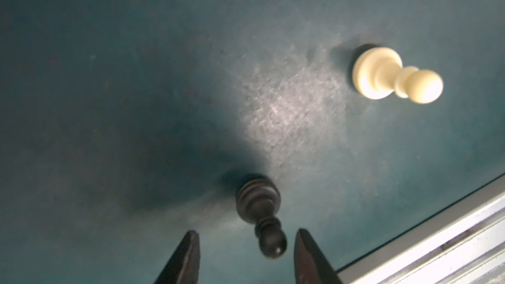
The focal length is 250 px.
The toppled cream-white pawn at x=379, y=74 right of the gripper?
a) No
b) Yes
b
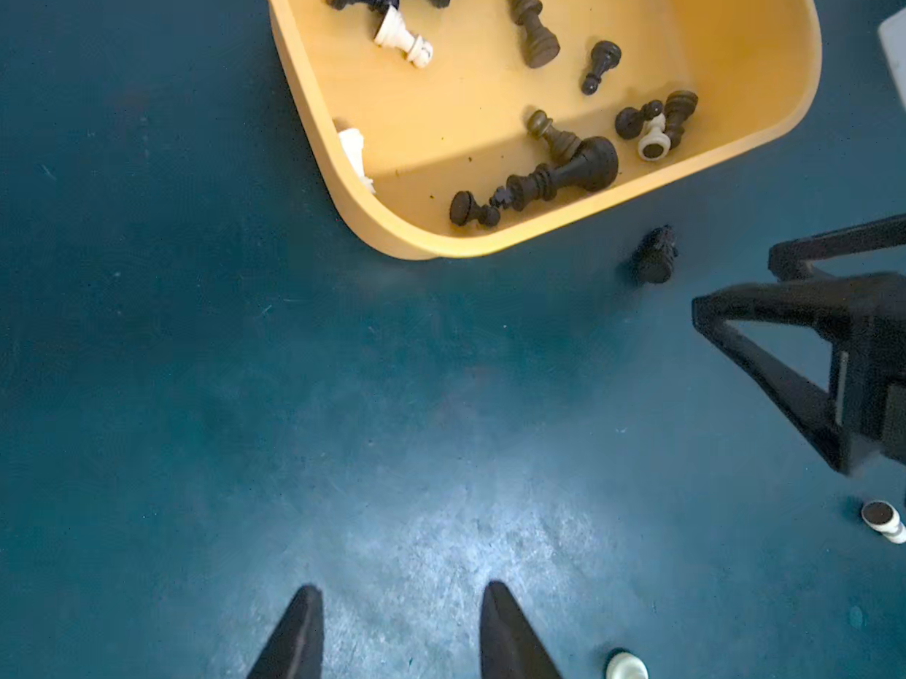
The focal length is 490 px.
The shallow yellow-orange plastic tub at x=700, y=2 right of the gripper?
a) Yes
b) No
a
